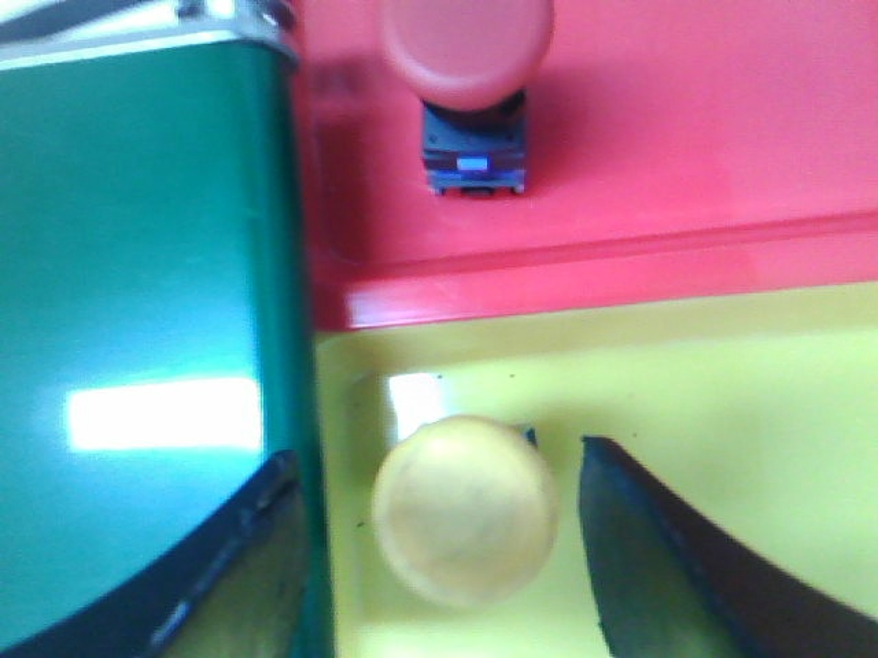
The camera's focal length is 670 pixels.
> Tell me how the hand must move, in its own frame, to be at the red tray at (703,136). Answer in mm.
right by 83 millimeters / up by 47 millimeters / forward by 129 millimeters
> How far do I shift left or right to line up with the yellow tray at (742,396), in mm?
right by 92 millimeters
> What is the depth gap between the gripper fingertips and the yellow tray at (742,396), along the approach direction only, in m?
0.092 meters
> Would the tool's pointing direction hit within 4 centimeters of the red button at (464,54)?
no
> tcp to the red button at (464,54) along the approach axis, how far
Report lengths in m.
0.059 meters
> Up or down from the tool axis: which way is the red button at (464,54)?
up
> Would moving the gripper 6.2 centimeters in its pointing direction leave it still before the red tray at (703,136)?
yes
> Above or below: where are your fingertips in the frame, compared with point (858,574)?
above
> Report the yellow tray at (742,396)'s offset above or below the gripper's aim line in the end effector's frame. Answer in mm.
down by 28 millimeters
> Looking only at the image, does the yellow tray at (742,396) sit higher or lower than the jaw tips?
higher
